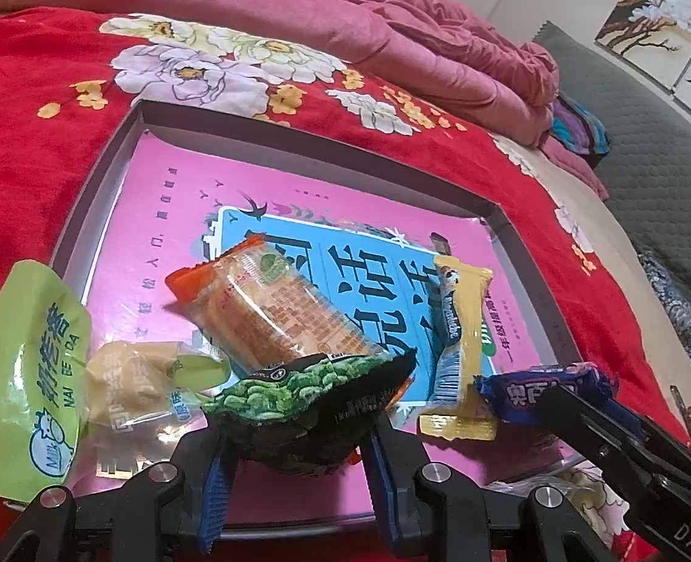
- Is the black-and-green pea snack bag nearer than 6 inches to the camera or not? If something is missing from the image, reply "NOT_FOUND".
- Yes
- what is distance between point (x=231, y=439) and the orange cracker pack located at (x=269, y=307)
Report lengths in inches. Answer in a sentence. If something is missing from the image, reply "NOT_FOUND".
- Measured point to point, point (x=231, y=439) and the orange cracker pack located at (x=269, y=307) are 2.4 inches apart.
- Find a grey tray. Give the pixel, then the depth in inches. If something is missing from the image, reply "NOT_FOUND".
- (x=91, y=227), 5.5 inches
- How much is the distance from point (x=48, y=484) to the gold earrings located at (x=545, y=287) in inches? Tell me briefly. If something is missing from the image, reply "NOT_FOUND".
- NOT_FOUND
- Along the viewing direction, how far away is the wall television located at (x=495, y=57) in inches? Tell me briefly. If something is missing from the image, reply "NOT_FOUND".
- NOT_FOUND
